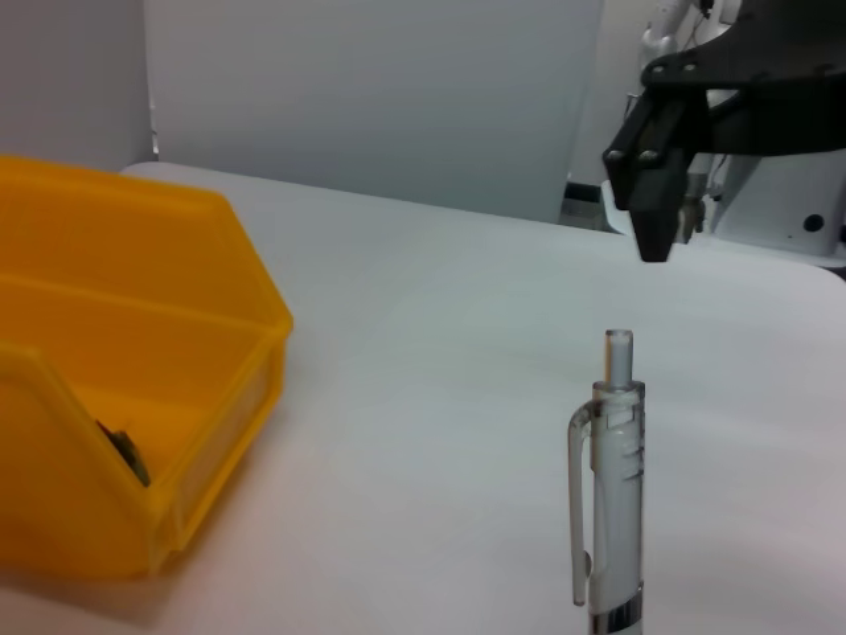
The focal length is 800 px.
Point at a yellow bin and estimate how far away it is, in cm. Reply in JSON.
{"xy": [146, 318], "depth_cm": 38.9}
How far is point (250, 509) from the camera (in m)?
0.362
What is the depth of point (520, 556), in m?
0.353
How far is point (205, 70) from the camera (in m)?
0.706
